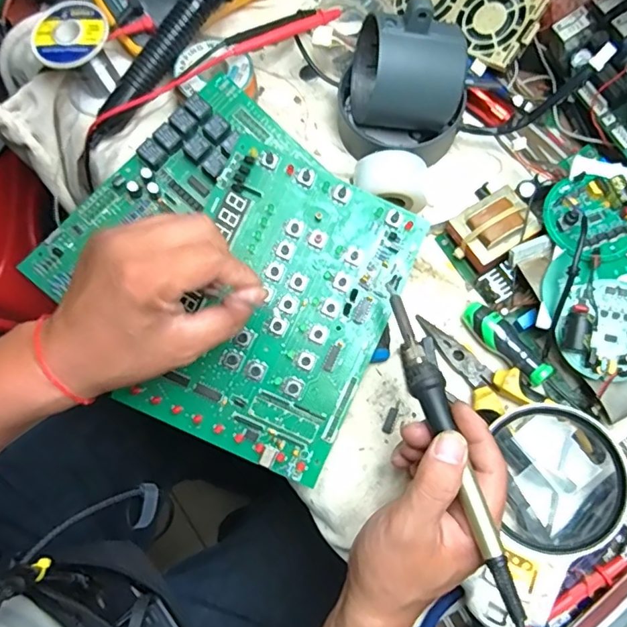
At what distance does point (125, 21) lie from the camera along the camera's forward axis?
470 mm

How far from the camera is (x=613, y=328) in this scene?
1.208 ft

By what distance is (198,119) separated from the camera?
0.42 meters

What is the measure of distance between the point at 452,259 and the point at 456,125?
11.4 cm

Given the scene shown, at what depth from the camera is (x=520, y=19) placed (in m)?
0.43

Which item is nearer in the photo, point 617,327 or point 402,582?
point 402,582

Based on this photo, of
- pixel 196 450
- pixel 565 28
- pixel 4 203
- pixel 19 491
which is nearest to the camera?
pixel 565 28

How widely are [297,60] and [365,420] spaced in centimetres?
34.2

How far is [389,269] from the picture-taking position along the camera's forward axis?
396mm

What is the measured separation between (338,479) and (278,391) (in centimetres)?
8.0

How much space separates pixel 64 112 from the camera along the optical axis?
0.50 meters

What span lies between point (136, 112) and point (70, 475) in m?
0.36

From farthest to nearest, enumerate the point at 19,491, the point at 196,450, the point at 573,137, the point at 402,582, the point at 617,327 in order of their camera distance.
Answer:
the point at 196,450 > the point at 19,491 > the point at 573,137 > the point at 617,327 > the point at 402,582

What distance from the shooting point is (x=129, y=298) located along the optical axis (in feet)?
0.91

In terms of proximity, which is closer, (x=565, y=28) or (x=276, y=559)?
(x=565, y=28)

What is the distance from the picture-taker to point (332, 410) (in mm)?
382

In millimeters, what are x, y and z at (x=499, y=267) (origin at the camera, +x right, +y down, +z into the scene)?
(147, -36, 410)

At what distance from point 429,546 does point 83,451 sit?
0.40 m

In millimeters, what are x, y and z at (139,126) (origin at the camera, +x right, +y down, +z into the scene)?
(-157, -169, 484)

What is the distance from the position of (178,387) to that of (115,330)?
0.343 ft

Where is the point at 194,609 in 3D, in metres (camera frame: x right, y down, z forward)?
(-0.114, 0.284, 0.500)

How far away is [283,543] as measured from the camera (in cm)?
53.7

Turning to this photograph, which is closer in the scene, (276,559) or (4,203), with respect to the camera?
(276,559)
